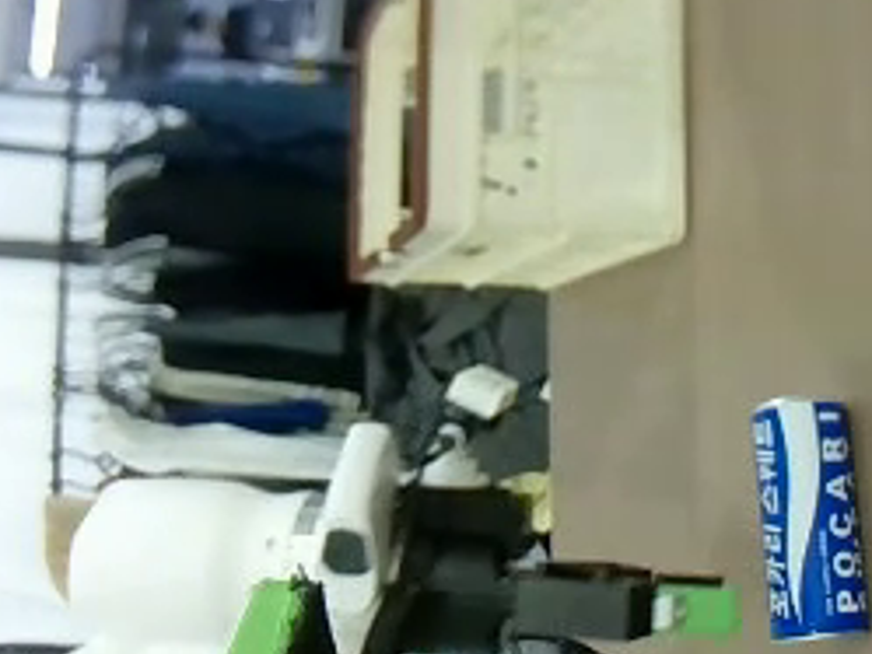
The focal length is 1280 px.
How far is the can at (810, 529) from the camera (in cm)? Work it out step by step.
Physical size ≈ 13.0 cm
Endpoints: (797, 401), (821, 638)
Apparent size = √((821 - 797)² + (638 - 401)²) = 238 px
Depth = focal length · physical size / apparent size = 1280 · 13.0 / 238 = 69.9 cm
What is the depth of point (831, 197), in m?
0.73
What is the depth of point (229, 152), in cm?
194.4
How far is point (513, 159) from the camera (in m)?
0.90
